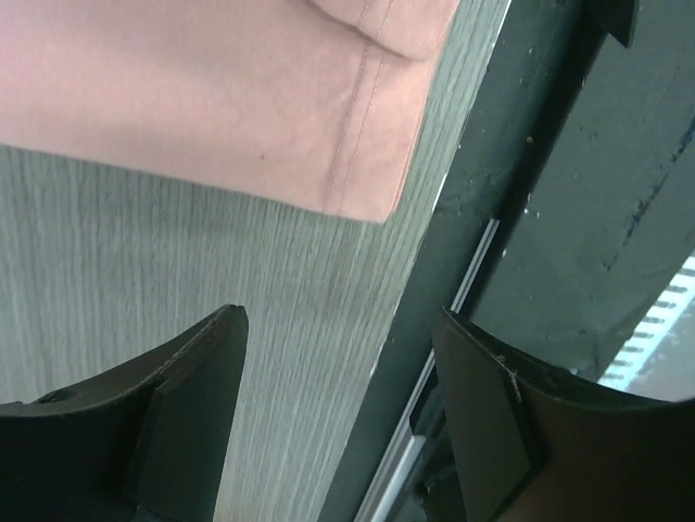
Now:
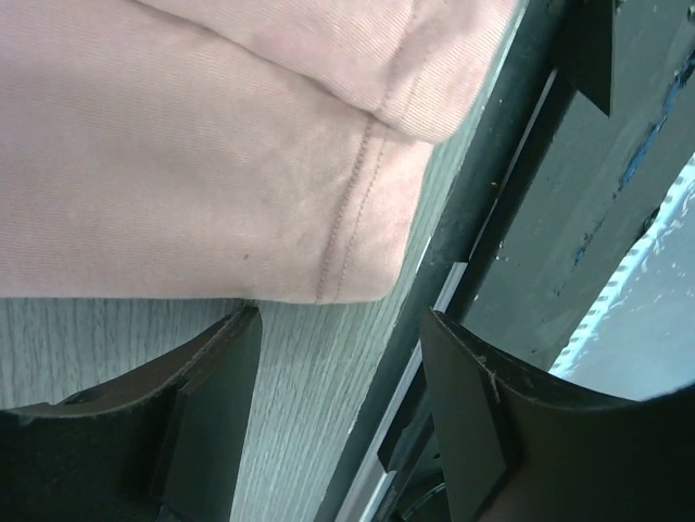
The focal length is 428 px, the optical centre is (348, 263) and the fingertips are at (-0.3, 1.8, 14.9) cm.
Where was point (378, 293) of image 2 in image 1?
[379, 210]
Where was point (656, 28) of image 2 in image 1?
out of view
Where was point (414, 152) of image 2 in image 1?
[410, 76]
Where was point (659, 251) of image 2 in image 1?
out of view
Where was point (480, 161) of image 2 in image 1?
[512, 114]
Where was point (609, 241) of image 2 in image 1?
[674, 216]
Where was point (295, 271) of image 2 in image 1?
[304, 178]
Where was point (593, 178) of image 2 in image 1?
[641, 134]
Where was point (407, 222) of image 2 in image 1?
[408, 144]
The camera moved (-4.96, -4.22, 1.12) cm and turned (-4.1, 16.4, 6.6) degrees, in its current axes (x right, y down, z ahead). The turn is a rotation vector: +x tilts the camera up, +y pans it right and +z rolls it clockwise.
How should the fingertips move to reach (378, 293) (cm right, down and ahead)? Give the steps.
Match in image 1: (379, 210)
Lens distortion: small
Without the rotation = (379, 210) rotated by (4.1, -16.4, -6.6) degrees = (246, 181)
Disparity in x = 246 - 378 = -132 px
Pixels from centre = 246 - 348 = -102 px
Depth = (focal length * move right - pixels from centre * move ahead) / disparity = (428 * (-4.96) - (-102) * 1.12) / (-132) = (-2122.88 - (-114.24)) / (-132) = -2008.64 / (-132) = 15.2 cm
Right of the camera = (x - centre x) * depth / focal length = (378 - 348) * 15.2 / 428 = 1.1 cm
Down from the camera = (y - centre y) * depth / focal length = (293 - 263) * 15.2 / 428 = 1.1 cm
From the fingertips = (right, down, depth) - fingertips = (1.1, 1.1, 15.2) - (-0.3, 1.8, 14.9) = (1.4, -0.7, 0.3) cm
Between the fingers? maybe
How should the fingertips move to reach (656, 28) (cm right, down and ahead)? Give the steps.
Match in image 1: out of view, so can't triangulate
Depth by eye ~ 16.4 cm
Right of the camera ~ 12.0 cm
Down from the camera ~ -9.1 cm
From the fingertips = (right, down, depth) - fingertips = (12.0, -9.1, 16.4) - (-0.3, 1.8, 14.9) = (12.3, -10.9, 1.5) cm
Between the fingers? no
